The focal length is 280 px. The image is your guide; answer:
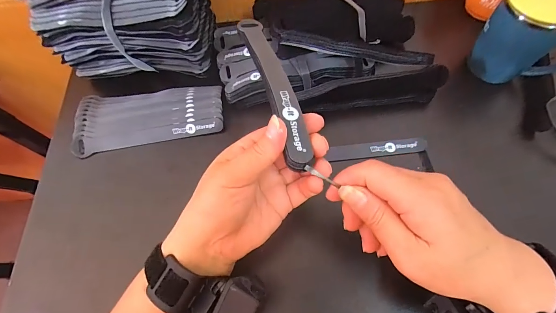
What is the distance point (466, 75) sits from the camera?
399mm

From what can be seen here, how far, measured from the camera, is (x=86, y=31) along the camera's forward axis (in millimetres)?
341

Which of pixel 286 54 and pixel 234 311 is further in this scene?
pixel 286 54

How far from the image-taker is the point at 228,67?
0.384 meters

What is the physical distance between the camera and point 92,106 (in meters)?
0.399

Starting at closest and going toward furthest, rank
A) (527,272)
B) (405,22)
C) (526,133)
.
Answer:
(527,272)
(526,133)
(405,22)

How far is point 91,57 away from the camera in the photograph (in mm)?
382

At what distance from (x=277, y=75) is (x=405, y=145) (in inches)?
7.97

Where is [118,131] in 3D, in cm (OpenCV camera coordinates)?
(-21.5, -3.4, 38.3)

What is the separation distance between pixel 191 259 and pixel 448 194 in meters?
0.192

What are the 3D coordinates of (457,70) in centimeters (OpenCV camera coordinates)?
(25.8, -12.4, 40.8)

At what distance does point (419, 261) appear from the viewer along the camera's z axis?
0.182 m

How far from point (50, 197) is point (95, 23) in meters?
0.221

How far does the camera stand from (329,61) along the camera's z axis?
36.7cm

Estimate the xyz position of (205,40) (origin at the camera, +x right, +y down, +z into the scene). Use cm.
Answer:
(-9.3, -14.9, 36.2)

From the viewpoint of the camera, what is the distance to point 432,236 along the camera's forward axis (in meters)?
0.179

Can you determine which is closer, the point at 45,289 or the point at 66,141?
the point at 45,289

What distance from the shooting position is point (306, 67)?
1.213 feet

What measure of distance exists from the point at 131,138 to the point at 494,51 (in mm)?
479

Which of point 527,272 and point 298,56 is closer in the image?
point 527,272

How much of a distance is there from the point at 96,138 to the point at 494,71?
0.530m

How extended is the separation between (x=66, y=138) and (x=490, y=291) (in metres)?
0.475

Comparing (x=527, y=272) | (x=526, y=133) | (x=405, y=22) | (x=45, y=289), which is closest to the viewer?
(x=527, y=272)
